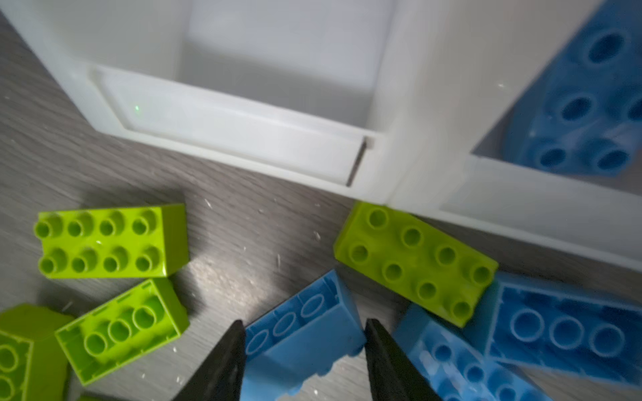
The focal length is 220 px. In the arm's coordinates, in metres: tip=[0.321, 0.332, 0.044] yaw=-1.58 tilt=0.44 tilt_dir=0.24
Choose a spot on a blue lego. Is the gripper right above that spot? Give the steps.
Blue lego: at (311, 330)
Going straight down, the gripper lands at: (305, 330)
Offset right in the image ~ 0.003 m
Offset up in the image ~ 0.003 m
Image right, in the arm's axes = (cos(yaw), sin(yaw)) = (cos(-1.58), sin(-1.58)) = (-0.009, -1.000)
Image up, in the arm's axes = (-sin(yaw), cos(yaw)) = (1.000, -0.009)
Move = offset right * image right + offset up * image up = 0.003 * (-0.009, -1.000) + 0.003 * (1.000, -0.009) = (0.003, -0.003) m
Target = tip + move = (0.321, 0.332) + (0.003, -0.003) = (0.324, 0.329) m
Distance to move = sqrt(0.003**2 + (-0.003)**2) = 0.004 m
Lined up (within 0.02 m)? 0.004 < 0.02, so yes
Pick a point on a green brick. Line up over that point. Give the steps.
Green brick: at (389, 245)
Going straight down, the gripper lands at: (305, 330)
Offset right in the image ~ 0.036 m
Offset up in the image ~ 0.032 m
Image right, in the arm's axes = (cos(yaw), sin(yaw)) = (cos(-1.58), sin(-1.58)) = (-0.009, -1.000)
Image up, in the arm's axes = (-sin(yaw), cos(yaw)) = (1.000, -0.009)
Move = offset right * image right + offset up * image up = 0.036 * (-0.009, -1.000) + 0.032 * (1.000, -0.009) = (0.032, -0.036) m
Target = tip + move = (0.321, 0.332) + (0.032, -0.036) = (0.353, 0.296) m
Distance to move = sqrt(0.032**2 + (-0.036)**2) = 0.048 m
Lined up to begin with (within 0.02 m)? 0.048 >= 0.02, so no
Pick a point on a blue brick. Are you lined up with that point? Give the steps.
Blue brick: at (545, 324)
Going straight down, the gripper lands at: (305, 330)
Offset right in the image ~ 0.102 m
Offset up in the image ~ 0.001 m
Image right, in the arm's axes = (cos(yaw), sin(yaw)) = (cos(-1.58), sin(-1.58)) = (-0.009, -1.000)
Image up, in the arm's axes = (-sin(yaw), cos(yaw)) = (1.000, -0.009)
Move = offset right * image right + offset up * image up = 0.102 * (-0.009, -1.000) + 0.001 * (1.000, -0.009) = (0.000, -0.102) m
Target = tip + move = (0.321, 0.332) + (0.000, -0.102) = (0.321, 0.230) m
Distance to move = sqrt(0.000**2 + (-0.102)**2) = 0.102 m
Lined up (within 0.02 m)? 0.102 >= 0.02, so no
